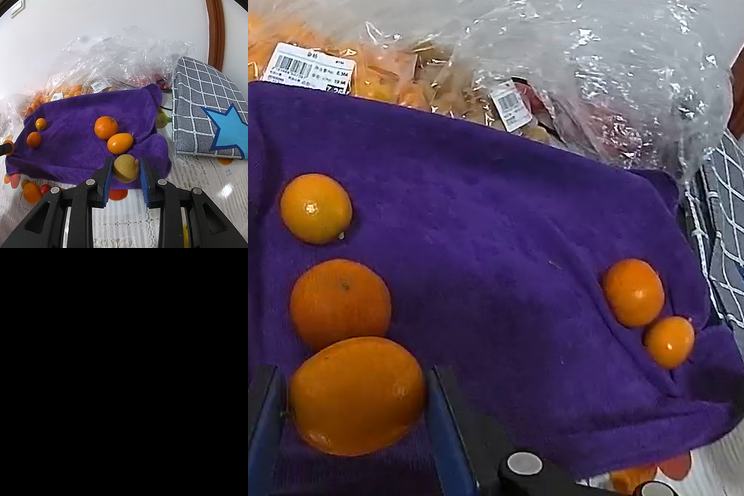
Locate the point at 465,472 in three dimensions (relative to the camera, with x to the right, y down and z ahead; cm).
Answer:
(-0.4, 4.1, 7.8)

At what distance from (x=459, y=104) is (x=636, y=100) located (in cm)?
17.5

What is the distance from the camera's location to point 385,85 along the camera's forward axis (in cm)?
29.1

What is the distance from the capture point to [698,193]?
0.431m

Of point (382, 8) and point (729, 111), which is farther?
point (729, 111)

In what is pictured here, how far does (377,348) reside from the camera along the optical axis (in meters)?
0.116

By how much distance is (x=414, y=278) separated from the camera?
0.229m

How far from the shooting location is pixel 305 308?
165 millimetres

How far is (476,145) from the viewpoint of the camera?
0.299 metres

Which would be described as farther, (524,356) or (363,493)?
(524,356)

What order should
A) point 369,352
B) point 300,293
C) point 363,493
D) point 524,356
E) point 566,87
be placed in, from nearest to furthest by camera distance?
point 369,352, point 363,493, point 300,293, point 524,356, point 566,87

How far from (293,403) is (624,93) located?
1.261ft

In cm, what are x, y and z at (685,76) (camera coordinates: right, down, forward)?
(18.0, -14.8, 36.7)

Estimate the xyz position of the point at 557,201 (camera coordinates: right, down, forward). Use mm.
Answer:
(48, -34, 342)

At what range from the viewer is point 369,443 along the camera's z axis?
10.7 cm

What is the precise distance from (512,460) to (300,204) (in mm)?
158

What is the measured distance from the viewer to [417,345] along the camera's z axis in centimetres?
20.5

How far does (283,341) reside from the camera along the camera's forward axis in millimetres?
171

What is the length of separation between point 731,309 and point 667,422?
19.0 cm

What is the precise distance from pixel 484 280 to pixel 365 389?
5.99 inches

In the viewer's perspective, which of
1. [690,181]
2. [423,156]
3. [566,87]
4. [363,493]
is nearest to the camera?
[363,493]

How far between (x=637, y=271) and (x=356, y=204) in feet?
0.571

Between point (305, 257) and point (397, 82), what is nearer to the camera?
point (305, 257)
